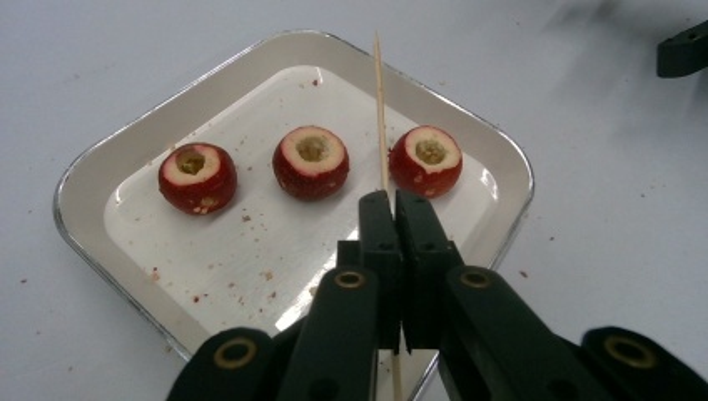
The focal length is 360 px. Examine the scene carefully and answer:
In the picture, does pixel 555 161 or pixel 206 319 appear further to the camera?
pixel 555 161

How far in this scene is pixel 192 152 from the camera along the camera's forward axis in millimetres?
145

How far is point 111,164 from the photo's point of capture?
14.8cm

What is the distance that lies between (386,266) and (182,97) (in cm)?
13.5

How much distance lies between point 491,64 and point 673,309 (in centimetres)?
15.7

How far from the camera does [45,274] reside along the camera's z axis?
134 millimetres

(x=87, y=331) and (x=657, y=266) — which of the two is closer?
(x=87, y=331)

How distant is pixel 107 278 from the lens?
0.382ft

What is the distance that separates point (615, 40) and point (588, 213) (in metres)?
0.155

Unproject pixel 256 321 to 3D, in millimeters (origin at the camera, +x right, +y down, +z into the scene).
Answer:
(-35, 43, 129)

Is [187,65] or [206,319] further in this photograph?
[187,65]

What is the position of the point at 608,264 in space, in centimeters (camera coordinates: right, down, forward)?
(11.2, 2.8, 15.8)

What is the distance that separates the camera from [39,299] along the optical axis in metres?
0.130

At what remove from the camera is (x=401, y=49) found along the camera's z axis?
22.3 centimetres

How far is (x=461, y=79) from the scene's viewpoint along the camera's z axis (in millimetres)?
213

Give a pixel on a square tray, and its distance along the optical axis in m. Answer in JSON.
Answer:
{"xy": [101, 167], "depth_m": 0.145}

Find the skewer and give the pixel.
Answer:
(381,107)

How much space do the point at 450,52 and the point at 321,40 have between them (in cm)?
8.4

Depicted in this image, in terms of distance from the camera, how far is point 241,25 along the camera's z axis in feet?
0.723
